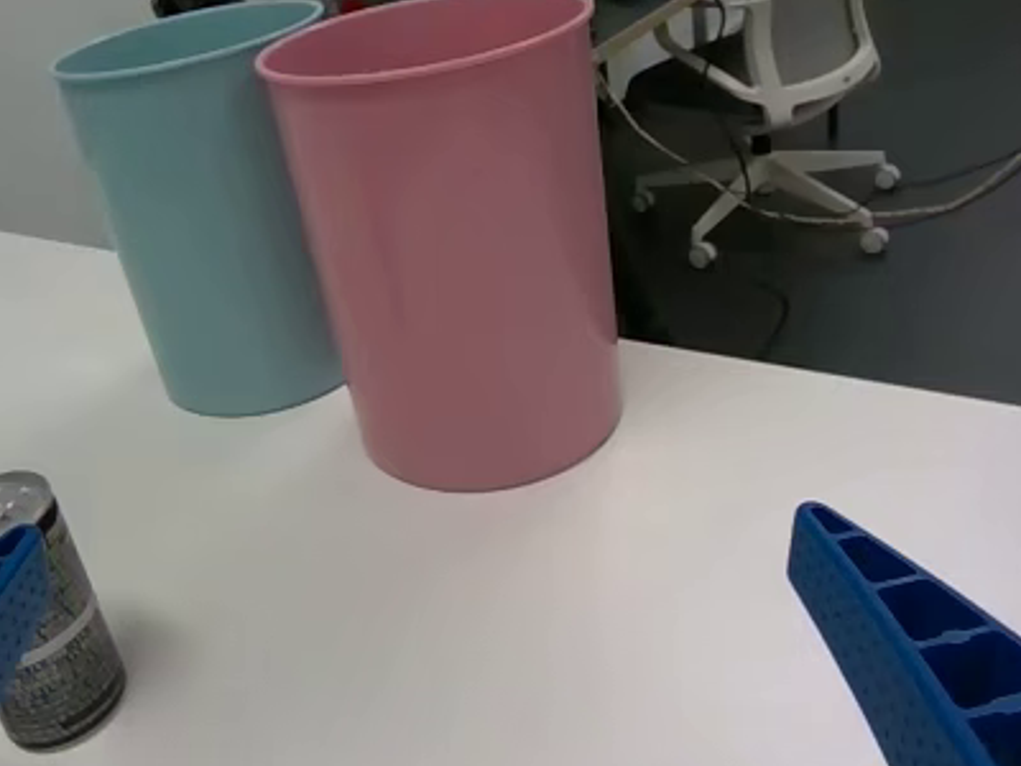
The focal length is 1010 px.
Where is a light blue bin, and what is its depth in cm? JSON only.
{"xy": [200, 205], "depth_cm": 56.0}
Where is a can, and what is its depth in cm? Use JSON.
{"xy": [72, 670], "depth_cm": 40.0}
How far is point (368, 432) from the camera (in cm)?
54.1
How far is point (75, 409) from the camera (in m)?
0.664
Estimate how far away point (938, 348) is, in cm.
203.8
